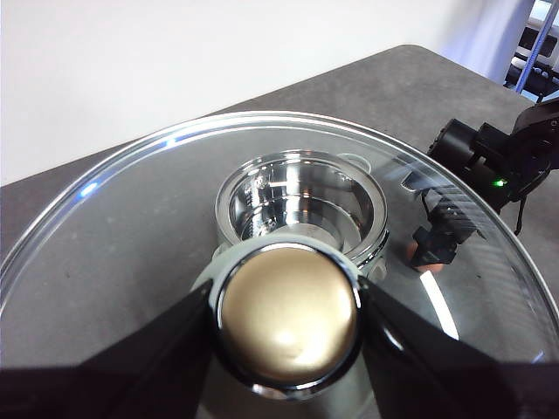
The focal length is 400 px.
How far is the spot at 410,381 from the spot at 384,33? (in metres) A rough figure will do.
1.15

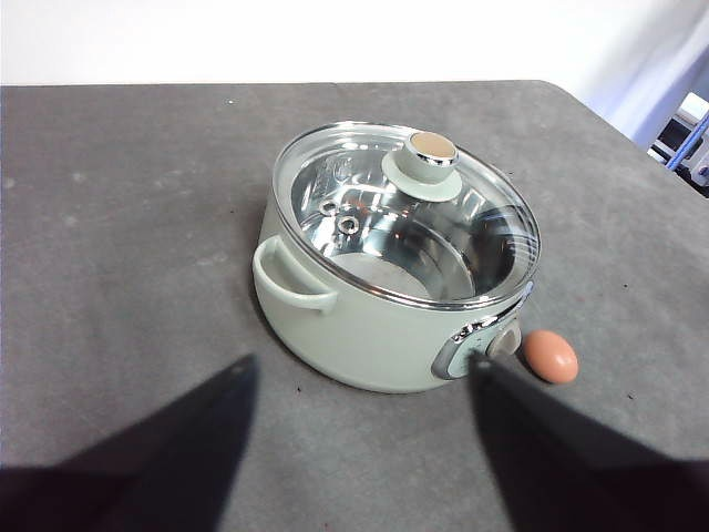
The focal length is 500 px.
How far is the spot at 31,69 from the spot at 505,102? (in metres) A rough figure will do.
0.77

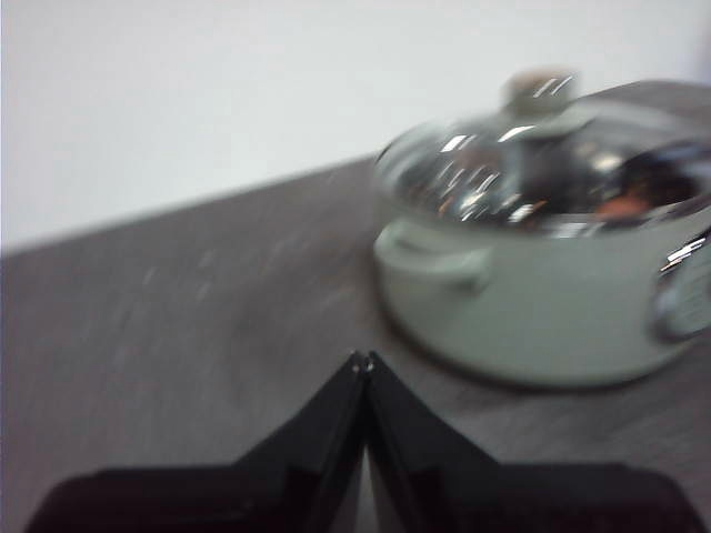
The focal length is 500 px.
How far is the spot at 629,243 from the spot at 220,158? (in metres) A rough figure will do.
0.58

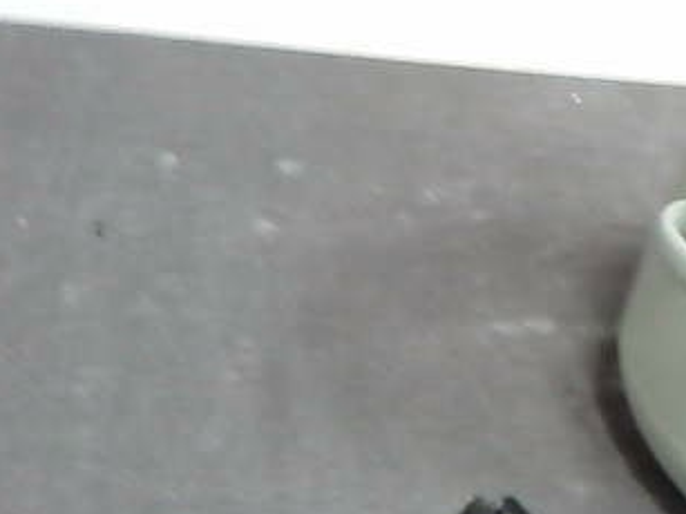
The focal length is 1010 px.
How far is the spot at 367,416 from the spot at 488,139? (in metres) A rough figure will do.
0.29

